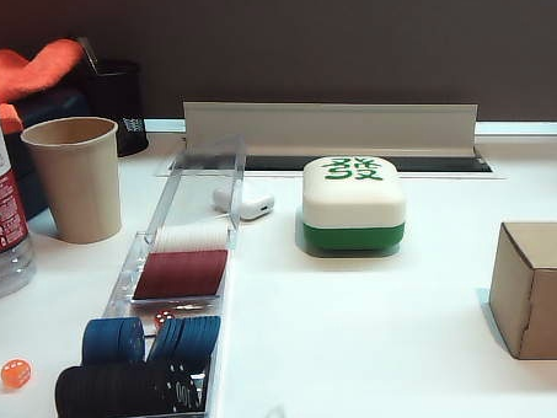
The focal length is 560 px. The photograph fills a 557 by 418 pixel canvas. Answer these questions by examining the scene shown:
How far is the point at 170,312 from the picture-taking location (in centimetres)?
39.3

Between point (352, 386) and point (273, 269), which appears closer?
point (352, 386)

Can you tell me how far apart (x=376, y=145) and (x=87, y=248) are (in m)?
0.380

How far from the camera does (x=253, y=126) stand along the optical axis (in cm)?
71.9

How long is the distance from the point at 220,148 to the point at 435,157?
27.0 cm

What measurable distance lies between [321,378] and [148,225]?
0.852 ft

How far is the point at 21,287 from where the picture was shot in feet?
1.456

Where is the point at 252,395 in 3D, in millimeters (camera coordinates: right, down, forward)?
(-15, 110, 330)

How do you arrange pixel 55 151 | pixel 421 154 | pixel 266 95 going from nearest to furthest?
pixel 55 151, pixel 421 154, pixel 266 95

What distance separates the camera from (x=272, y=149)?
722 mm

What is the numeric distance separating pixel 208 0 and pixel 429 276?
0.447m

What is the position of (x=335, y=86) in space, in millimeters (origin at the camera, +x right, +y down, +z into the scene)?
(74, -159, 727)

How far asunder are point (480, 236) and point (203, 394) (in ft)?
0.981

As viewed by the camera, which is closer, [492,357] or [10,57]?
[492,357]

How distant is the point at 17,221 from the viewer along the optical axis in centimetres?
43.3

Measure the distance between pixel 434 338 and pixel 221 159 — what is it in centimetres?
39.3

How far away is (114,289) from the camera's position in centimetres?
41.3

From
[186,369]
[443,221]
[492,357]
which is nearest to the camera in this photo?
[186,369]

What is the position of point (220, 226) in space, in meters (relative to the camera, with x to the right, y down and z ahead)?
(-0.045, 0.014, 0.444)

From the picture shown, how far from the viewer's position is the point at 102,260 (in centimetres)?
48.0

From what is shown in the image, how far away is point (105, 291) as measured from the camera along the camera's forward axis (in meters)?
0.438

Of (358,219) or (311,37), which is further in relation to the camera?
(311,37)

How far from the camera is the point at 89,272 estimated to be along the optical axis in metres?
0.465
